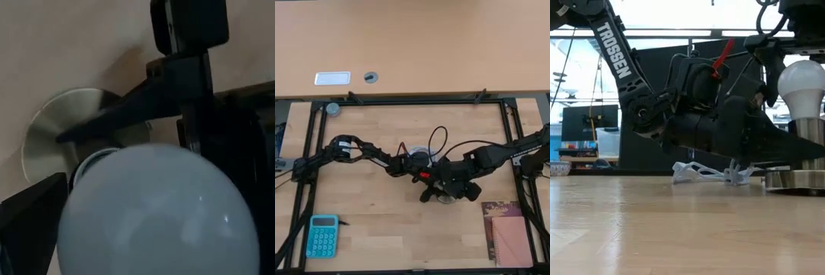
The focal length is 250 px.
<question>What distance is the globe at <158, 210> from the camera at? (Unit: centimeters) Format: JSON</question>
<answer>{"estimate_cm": 6.3}</answer>
